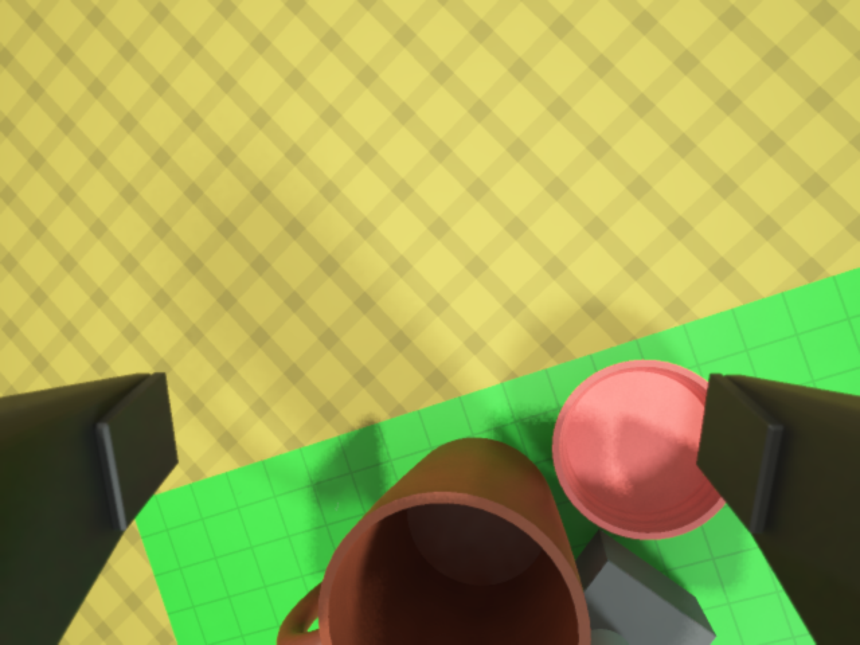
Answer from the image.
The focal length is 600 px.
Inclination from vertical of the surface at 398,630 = 4°
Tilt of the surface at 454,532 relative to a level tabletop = 0°
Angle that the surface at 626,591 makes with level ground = 0°
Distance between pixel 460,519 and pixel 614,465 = 7.2 centimeters
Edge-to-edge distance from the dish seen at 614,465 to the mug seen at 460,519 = 0.5 centimeters
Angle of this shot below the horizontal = 80°
